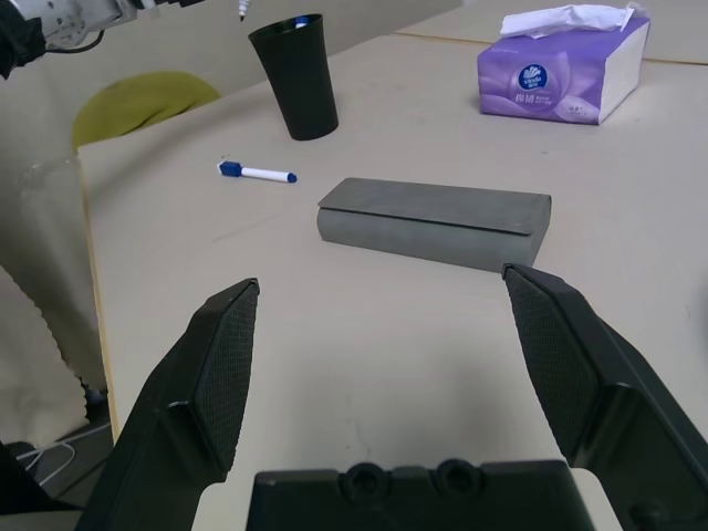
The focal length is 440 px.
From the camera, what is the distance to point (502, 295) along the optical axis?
0.269 m

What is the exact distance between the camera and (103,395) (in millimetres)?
1285

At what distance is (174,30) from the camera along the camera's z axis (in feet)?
3.222

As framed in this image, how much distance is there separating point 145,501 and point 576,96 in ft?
1.455

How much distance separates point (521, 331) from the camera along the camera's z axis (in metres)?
0.119

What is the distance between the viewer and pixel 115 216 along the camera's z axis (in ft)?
1.581

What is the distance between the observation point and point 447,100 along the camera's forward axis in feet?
1.706

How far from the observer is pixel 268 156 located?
0.516 m

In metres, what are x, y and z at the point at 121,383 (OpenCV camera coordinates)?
(-0.148, 0.077, 0.280)

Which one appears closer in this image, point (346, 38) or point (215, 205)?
point (215, 205)

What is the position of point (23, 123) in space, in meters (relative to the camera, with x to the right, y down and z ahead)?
(-0.699, -0.305, 0.924)

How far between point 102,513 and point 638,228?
1.075ft

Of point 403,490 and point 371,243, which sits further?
point 371,243

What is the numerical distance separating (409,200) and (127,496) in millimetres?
274

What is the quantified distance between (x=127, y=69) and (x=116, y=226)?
2.280 ft

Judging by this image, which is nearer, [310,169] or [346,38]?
[310,169]

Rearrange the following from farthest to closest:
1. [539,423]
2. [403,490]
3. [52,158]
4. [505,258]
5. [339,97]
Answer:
[52,158] → [339,97] → [505,258] → [539,423] → [403,490]

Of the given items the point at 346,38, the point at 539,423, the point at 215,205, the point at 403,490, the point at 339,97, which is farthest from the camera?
the point at 346,38

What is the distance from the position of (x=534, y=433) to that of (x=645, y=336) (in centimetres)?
8.5

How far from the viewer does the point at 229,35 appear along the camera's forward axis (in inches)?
41.10

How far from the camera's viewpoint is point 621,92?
406 mm

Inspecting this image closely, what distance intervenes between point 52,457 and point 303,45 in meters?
1.272

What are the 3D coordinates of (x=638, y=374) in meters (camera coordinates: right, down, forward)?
(0.053, 0.020, 0.078)
